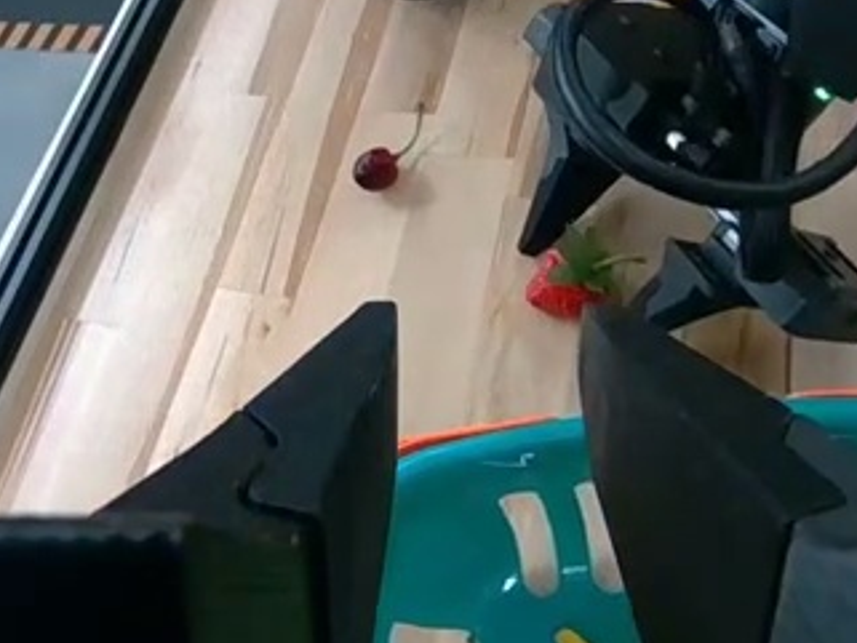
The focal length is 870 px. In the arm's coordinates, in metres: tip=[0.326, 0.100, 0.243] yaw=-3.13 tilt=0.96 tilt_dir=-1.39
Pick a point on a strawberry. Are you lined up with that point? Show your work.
Strawberry: pixel (575, 284)
Where the gripper would land if it went straight down: (622, 622)
Gap right in the image ≈ -0.003 m
Gap up in the image ≈ 0.128 m
Image right, in the arm's axes = (cos(yaw), sin(yaw)) = (cos(-3.13), sin(-3.13)) = (-1.000, -0.012)
Image up, in the arm's axes = (-sin(yaw), cos(yaw)) = (0.012, -1.000)
Move = gap right × image right + gap up × image up = -0.003 × (-1.000, -0.012) + 0.128 × (0.012, -1.000) = (0.005, -0.128) m
Goal = tip + move = (0.326, 0.100) + (0.005, -0.128) = (0.331, -0.028) m
Length of the move = √(0.005² + (-0.128)²) = 0.128 m
Lined up (within 0.02 m)? 0.128 ≥ 0.02, so no
